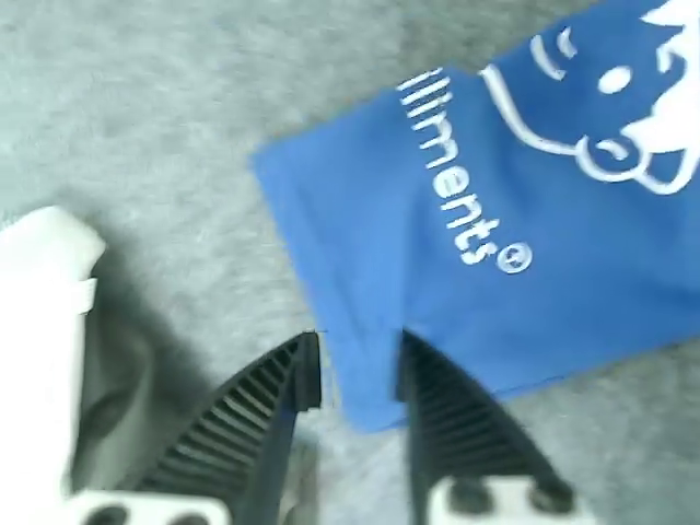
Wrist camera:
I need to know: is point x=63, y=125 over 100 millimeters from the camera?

Yes.

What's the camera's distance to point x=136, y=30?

226 millimeters.

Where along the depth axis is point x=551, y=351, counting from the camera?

209 millimeters.

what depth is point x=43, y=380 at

189 millimeters.

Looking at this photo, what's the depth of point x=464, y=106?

201 millimeters.

